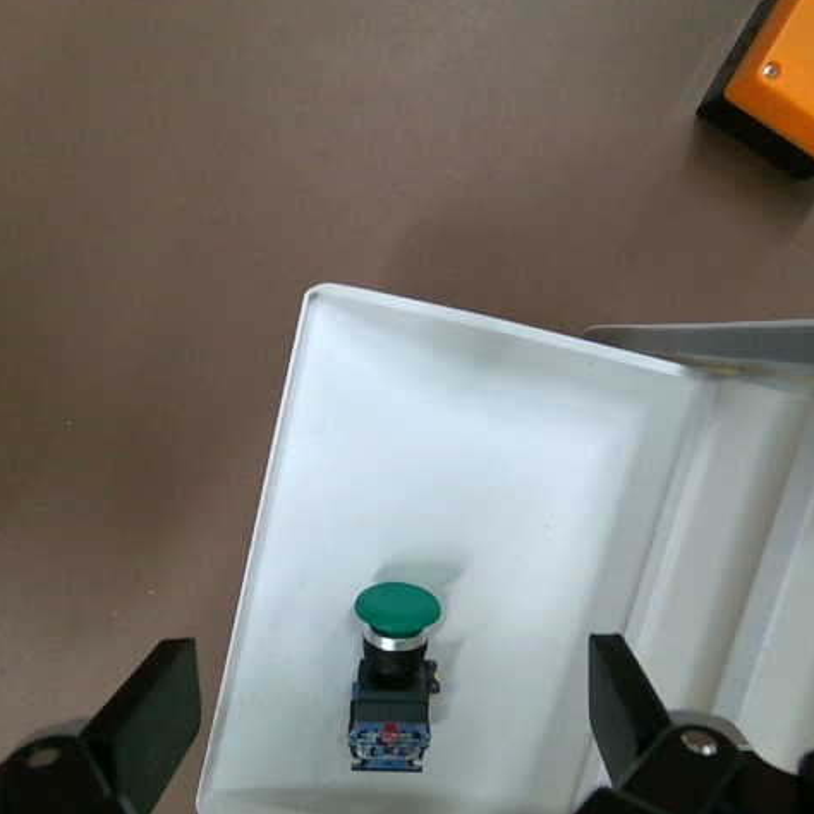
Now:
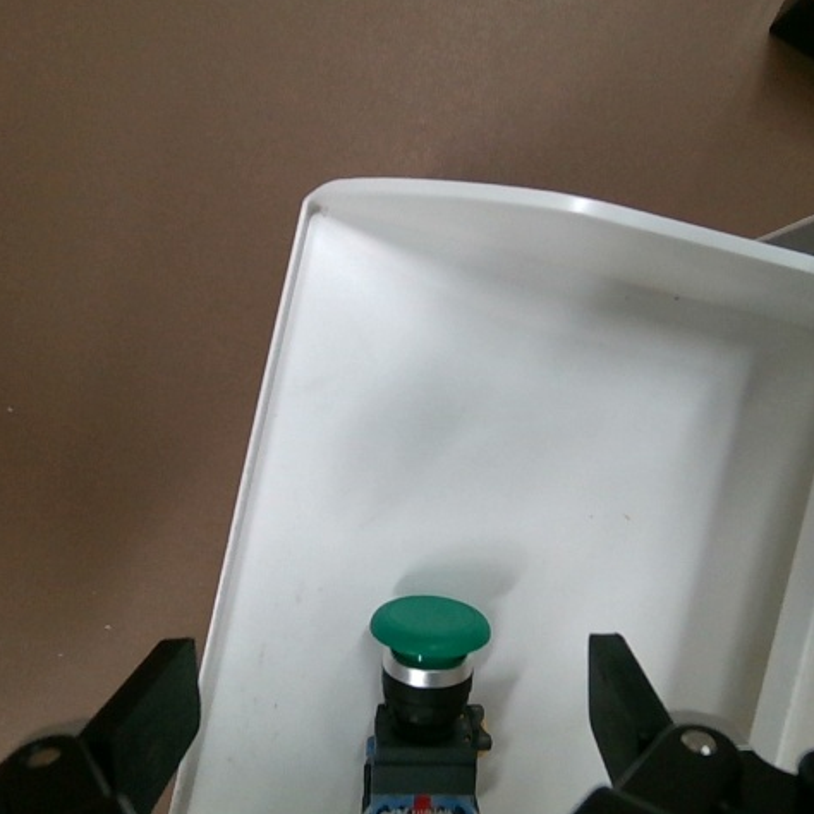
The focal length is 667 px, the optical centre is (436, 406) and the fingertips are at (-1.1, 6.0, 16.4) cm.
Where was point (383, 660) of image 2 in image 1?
[364, 629]
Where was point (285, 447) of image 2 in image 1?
[293, 475]
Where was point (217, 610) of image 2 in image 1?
[243, 593]
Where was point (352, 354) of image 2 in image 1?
[343, 406]
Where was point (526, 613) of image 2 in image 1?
[469, 595]
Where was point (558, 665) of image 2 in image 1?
[494, 633]
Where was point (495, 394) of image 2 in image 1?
[450, 436]
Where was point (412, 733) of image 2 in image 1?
[384, 681]
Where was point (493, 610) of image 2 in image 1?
[445, 593]
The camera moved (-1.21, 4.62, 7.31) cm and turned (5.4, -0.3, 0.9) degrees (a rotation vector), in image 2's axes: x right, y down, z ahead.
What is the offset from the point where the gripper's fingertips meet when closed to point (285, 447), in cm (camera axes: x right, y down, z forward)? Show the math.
Same point in image 1: (293, 475)
Lens distortion: small
Without the rotation = (293, 475) rotated by (-5.4, 0.3, -0.9) degrees = (296, 541)
Parallax in y = 541 - 447 = 94 px
Pixels from centre = 541 - 406 = 135 px
Depth = (focal length · move down - pixels from centre · move ahead) / parallax = (667 · 4.62 - 135 · 7.31) / 94 = (3081.54 - 986.85) / 94 = 2094.69 / 94 = 22.3 cm
Right of the camera = (x - centre x) · depth / focal length = (285 - 436) · 22.3 / 667 = -5.0 cm
Down from the camera = (y - centre y) · depth / focal length = (447 - 406) · 22.3 / 667 = 1.4 cm
From the fingertips = (right, down, depth) - fingertips = (-5.0, 1.4, 22.3) - (-1.1, 6.0, 16.4) = (-3.9, -4.6, 5.9) cm
Between the fingers? no
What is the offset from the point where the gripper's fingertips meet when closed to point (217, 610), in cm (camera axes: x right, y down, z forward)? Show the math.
Same point in image 1: (243, 593)
Lens distortion: small
Without the rotation = (243, 593) rotated by (-5.4, 0.3, -0.9) degrees = (244, 666)
Parallax in y = 666 - 610 = 56 px
Pixels from centre = 666 - 406 = 260 px
Depth = (focal length · move down - pixels from centre · move ahead) / parallax = (667 · 4.62 - 260 · 7.31) / 56 = (3081.54 - 1900.6) / 56 = 1180.94 / 56 = 21.1 cm
Right of the camera = (x - centre x) · depth / focal length = (217 - 436) · 21.1 / 667 = -6.9 cm
Down from the camera = (y - centre y) · depth / focal length = (610 - 406) · 21.1 / 667 = 6.5 cm
From the fingertips = (right, down, depth) - fingertips = (-6.9, 6.5, 21.1) - (-1.1, 6.0, 16.4) = (-5.8, 0.5, 4.7) cm
Between the fingers? no
